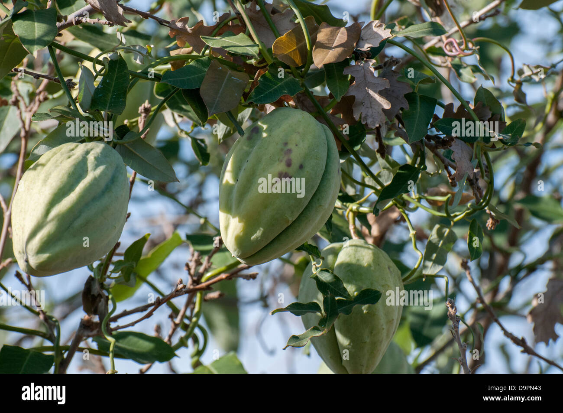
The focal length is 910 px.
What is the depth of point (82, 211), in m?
0.505
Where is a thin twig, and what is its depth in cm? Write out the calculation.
Pixel: (456, 334)
Edges: (448, 298), (467, 373)
Span in pixels = √((467 − 448)² + (373 − 298)²) = 77 px
Physical span ≈ 4.9 cm
Distance from the camera = focal length × physical span ÷ span in pixels = 910 × 4.9 ÷ 77 = 57.9 cm
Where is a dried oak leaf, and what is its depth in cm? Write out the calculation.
Pixel: (367, 93)
Edges: (360, 62), (375, 127)
Span in pixels = √((375 − 360)² + (127 − 62)²) = 67 px
Physical span ≈ 4.1 cm
Distance from the camera = focal length × physical span ÷ span in pixels = 910 × 4.1 ÷ 67 = 55.7 cm
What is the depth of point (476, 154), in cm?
59.9
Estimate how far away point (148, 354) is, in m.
0.678
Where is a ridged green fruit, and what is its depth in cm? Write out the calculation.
Pixel: (259, 201)
Edges: (244, 262), (309, 114)
Span in pixels = √((309 − 244)² + (262 − 114)²) = 162 px
Physical span ≈ 9.4 cm
Distance from the camera = focal length × physical span ÷ span in pixels = 910 × 9.4 ÷ 162 = 52.8 cm
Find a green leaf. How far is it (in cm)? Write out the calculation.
Pixel: (138, 347)
Edges: (92, 339), (175, 353)
Span in pixels = √((175 − 92)² + (353 − 339)²) = 84 px
Physical span ≈ 6.3 cm
Distance from the camera = focal length × physical span ÷ span in pixels = 910 × 6.3 ÷ 84 = 68.2 cm
